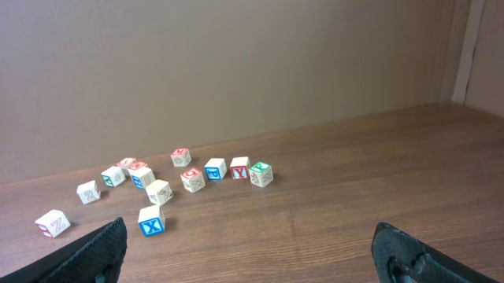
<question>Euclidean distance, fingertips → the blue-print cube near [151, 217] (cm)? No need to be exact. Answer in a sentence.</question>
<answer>The distance separating the blue-print cube near [151, 217] from the fingertips is 31 cm.</answer>
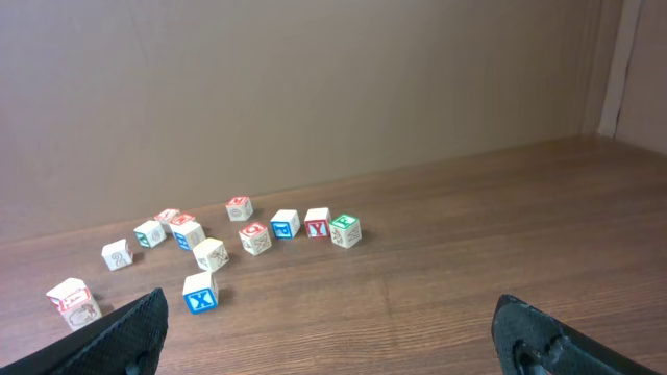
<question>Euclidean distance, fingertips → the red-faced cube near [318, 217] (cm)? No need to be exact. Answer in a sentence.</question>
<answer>The distance separating the red-faced cube near [318, 217] from the fingertips is 37 cm.</answer>
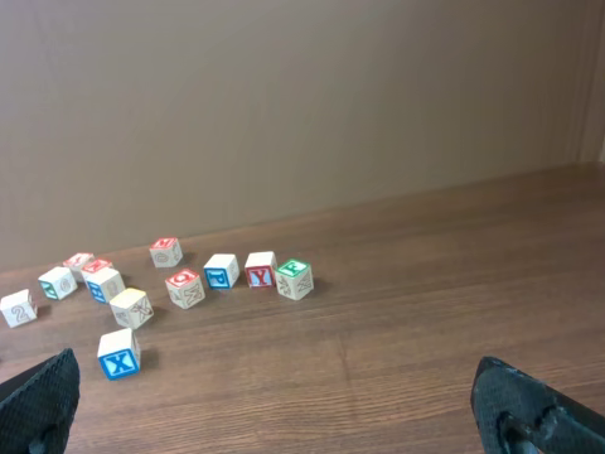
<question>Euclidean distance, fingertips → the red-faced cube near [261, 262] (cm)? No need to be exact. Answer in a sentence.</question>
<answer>The distance separating the red-faced cube near [261, 262] from the fingertips is 37 cm.</answer>
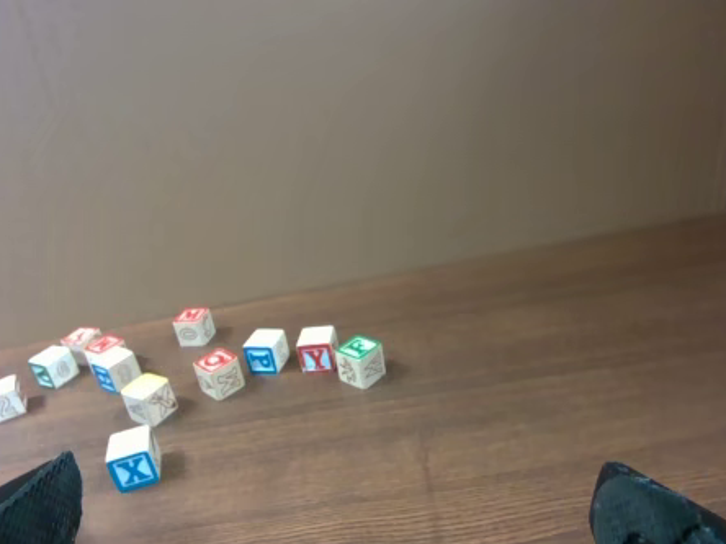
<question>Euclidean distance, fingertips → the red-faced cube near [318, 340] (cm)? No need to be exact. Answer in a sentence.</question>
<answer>The distance separating the red-faced cube near [318, 340] from the fingertips is 37 cm.</answer>
